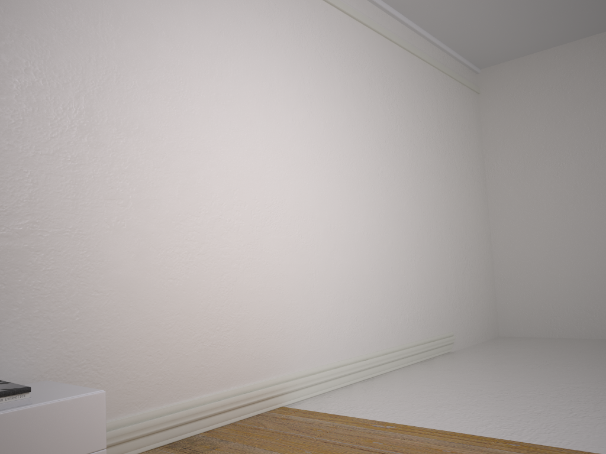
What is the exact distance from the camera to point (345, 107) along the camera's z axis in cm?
413

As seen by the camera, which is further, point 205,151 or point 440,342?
point 440,342

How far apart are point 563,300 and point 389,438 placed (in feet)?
12.9

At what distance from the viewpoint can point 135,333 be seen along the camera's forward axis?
2529 millimetres

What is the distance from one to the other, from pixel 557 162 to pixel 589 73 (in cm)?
99

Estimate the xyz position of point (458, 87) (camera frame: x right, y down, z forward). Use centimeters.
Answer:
(152, -158, 592)

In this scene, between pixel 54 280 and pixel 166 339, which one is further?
pixel 166 339

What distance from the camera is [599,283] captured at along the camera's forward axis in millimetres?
5478

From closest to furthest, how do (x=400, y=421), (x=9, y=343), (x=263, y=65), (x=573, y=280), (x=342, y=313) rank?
(x=9, y=343) < (x=400, y=421) < (x=263, y=65) < (x=342, y=313) < (x=573, y=280)

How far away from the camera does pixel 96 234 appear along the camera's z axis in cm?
243

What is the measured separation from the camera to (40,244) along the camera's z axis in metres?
2.23

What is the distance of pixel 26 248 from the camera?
86.0 inches

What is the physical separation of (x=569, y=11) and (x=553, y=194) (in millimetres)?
1878

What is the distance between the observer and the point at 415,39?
5.21 meters

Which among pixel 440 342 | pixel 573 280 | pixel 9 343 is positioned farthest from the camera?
pixel 573 280

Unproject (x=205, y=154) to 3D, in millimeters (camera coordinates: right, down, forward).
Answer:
(-676, -415, 2978)

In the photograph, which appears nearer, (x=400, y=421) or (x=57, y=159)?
(x=57, y=159)

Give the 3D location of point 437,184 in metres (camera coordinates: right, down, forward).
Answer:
(1.14, -0.43, 5.26)

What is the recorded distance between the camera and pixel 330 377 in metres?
3.59

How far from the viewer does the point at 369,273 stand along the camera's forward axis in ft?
13.6

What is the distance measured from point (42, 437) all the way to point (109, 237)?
1024mm

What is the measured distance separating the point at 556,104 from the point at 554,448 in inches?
180

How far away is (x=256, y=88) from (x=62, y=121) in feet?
4.32
